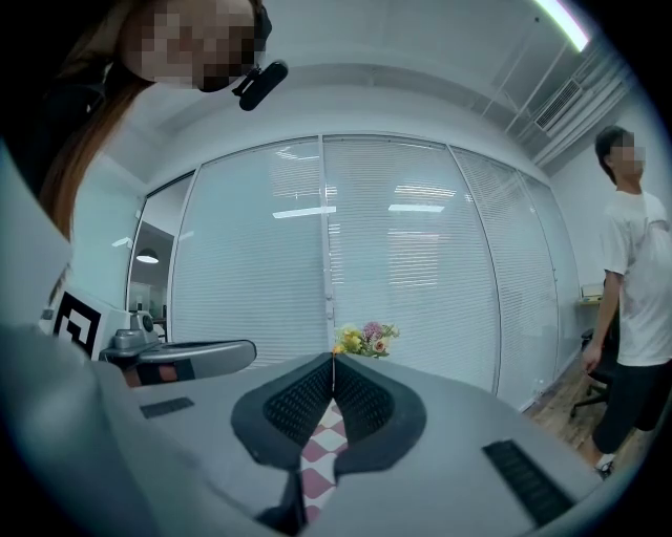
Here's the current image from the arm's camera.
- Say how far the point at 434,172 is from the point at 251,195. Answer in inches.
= 48.7
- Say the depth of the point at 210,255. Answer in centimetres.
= 82.7
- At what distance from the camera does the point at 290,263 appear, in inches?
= 31.7
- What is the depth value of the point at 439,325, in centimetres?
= 72.9
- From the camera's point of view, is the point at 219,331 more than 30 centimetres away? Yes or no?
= yes
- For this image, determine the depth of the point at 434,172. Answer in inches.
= 34.8
